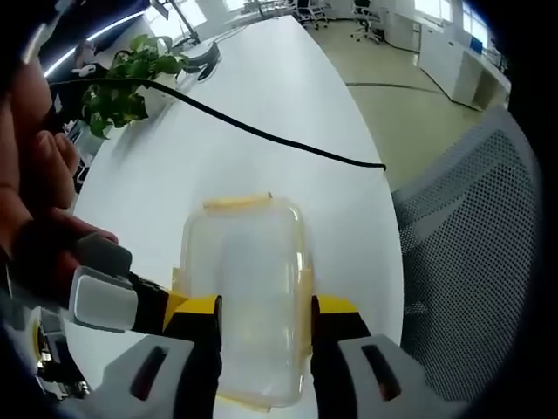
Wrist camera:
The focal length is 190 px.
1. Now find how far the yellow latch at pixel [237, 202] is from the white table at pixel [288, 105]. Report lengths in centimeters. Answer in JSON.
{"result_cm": 20.3}
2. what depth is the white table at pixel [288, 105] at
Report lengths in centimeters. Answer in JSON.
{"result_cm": 29.6}
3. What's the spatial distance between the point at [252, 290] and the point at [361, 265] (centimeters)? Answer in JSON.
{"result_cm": 12.1}
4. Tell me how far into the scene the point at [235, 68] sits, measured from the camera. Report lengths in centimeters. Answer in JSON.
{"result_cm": 43.4}
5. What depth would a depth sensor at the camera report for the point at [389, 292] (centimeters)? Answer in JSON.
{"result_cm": 15.4}
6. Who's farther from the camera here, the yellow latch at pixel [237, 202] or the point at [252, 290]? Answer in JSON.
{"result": "yellow latch at pixel [237, 202]"}
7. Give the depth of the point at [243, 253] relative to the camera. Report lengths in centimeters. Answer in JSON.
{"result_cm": 21.0}
